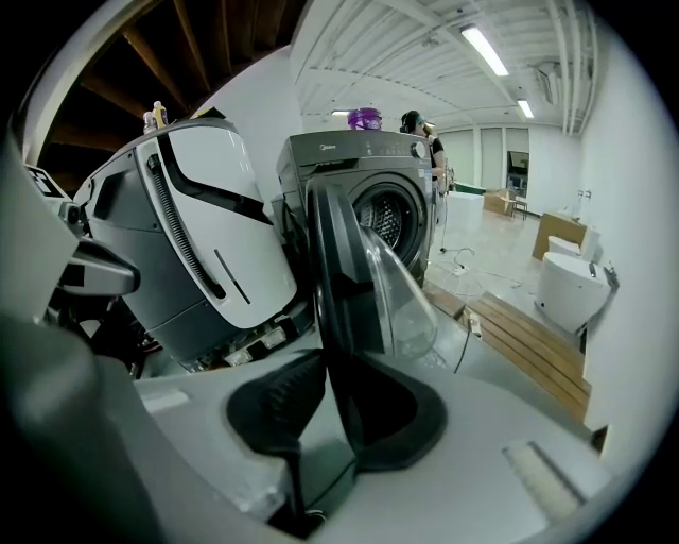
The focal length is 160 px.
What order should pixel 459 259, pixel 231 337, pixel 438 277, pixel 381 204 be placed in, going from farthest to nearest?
pixel 459 259 → pixel 438 277 → pixel 381 204 → pixel 231 337

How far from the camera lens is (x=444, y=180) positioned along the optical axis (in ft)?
4.02

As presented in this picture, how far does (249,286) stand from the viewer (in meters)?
0.56

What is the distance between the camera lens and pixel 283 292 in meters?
0.68

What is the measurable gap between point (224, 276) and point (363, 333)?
0.56 metres

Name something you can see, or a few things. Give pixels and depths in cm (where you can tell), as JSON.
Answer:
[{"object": "wooden pallet", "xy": [530, 341]}, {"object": "dark front-loading washing machine", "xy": [366, 197], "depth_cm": 50.9}]

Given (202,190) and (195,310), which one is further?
(195,310)

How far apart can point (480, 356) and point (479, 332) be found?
20.9cm

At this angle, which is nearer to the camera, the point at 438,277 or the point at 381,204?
the point at 381,204

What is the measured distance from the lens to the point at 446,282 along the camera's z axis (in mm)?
1389

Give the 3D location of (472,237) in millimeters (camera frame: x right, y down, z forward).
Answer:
(2129, -566, 2100)

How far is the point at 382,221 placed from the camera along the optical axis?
713mm

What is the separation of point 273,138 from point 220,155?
1.35 meters

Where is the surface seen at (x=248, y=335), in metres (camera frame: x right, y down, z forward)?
(-0.421, 0.290, 0.661)

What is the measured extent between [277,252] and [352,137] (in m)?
0.51

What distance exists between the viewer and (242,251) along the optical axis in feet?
1.68

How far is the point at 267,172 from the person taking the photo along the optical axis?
1.39 m

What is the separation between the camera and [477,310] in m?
0.85
